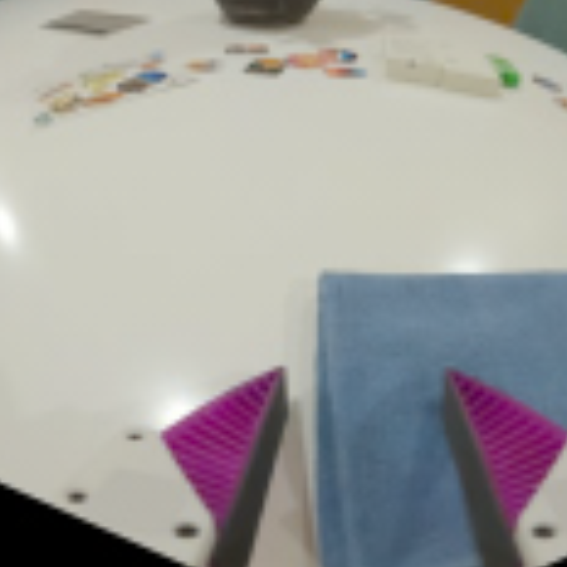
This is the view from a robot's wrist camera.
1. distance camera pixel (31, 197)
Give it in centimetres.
About 31 cm.
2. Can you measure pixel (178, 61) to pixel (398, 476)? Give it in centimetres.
About 54 cm apart.
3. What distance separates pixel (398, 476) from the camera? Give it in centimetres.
Maybe 17 cm.
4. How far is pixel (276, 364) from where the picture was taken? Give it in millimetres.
It's about 220 mm away.
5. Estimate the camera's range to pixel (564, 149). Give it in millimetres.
375 mm from the camera.
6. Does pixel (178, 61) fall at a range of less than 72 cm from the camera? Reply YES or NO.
YES
